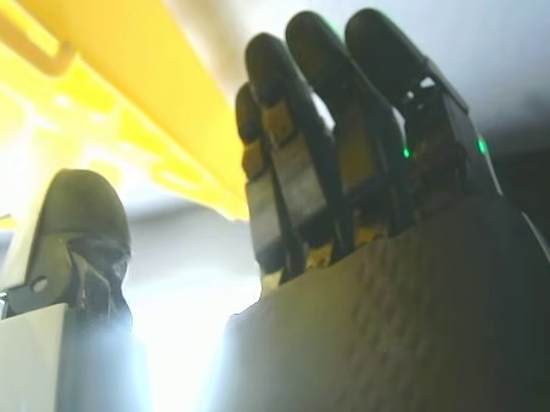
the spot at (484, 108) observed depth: 28.7 cm
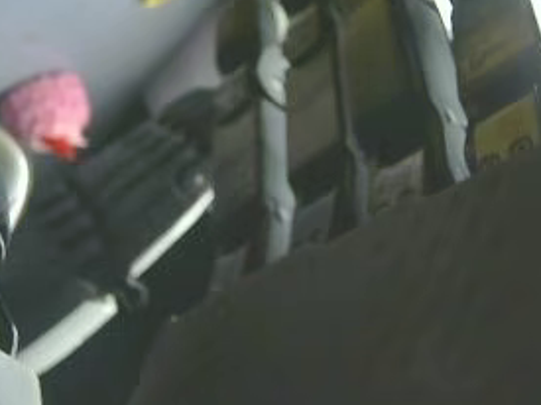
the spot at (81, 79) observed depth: 52.2 cm
